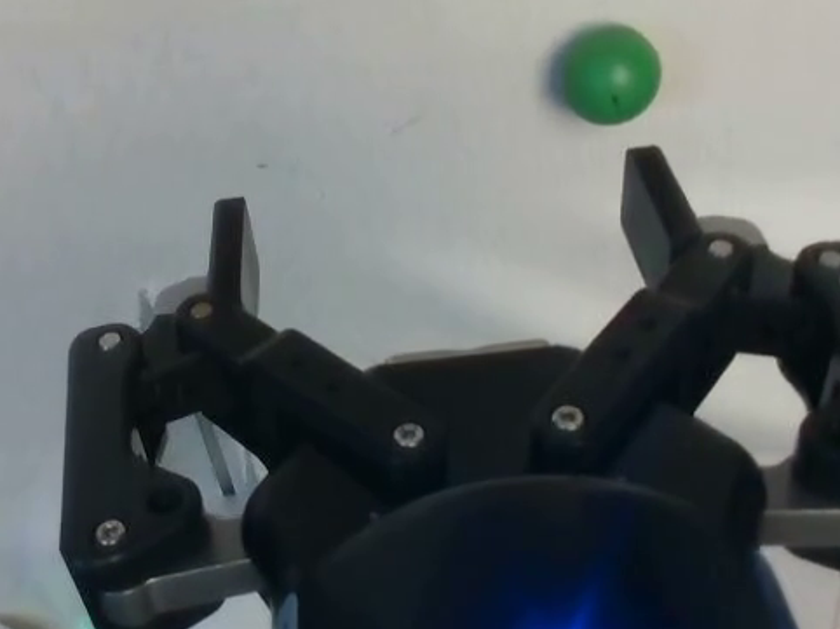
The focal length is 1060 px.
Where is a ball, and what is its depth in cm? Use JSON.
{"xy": [609, 75], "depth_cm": 46.4}
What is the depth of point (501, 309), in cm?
59.3
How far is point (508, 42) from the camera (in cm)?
49.1
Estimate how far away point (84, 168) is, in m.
0.532
